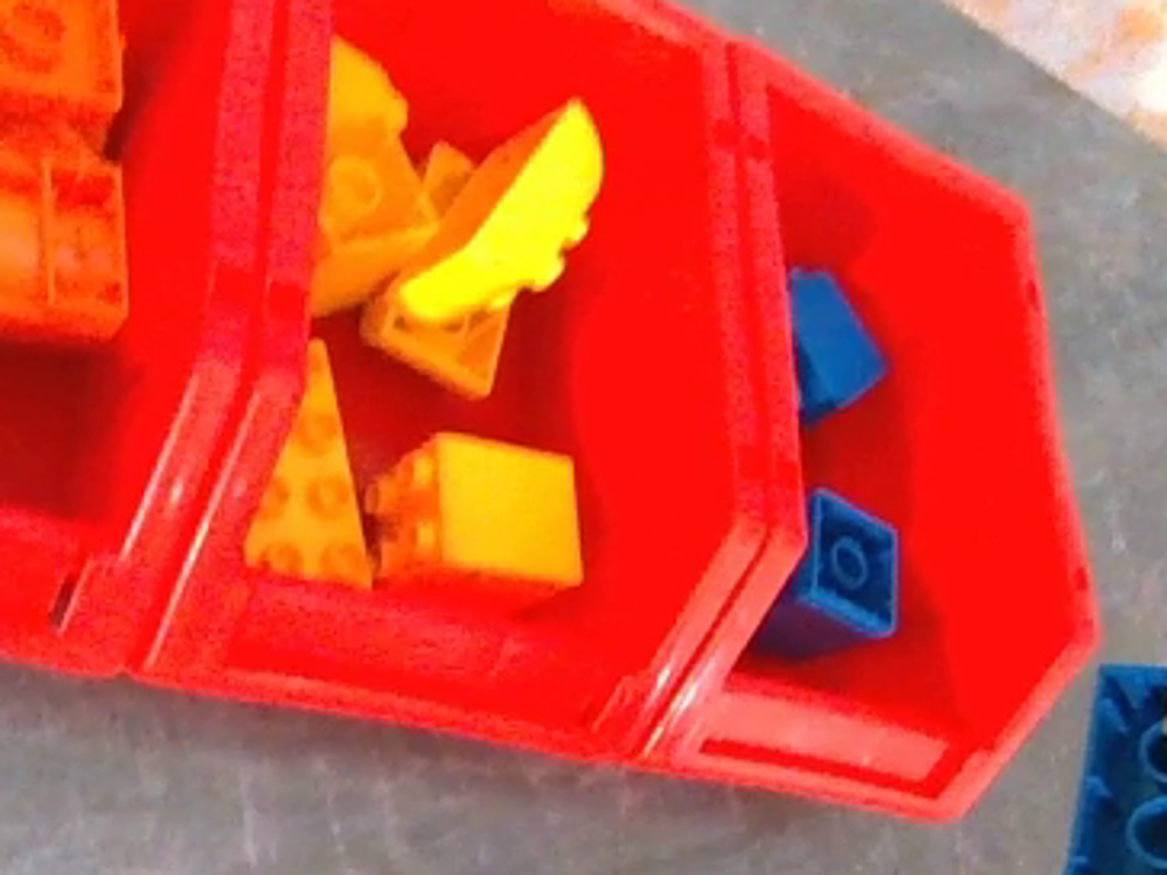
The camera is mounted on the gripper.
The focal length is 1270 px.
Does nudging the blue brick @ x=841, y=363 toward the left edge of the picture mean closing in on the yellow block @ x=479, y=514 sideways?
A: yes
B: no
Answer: A: yes
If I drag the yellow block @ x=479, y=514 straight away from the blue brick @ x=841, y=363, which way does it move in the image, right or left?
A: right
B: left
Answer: B: left
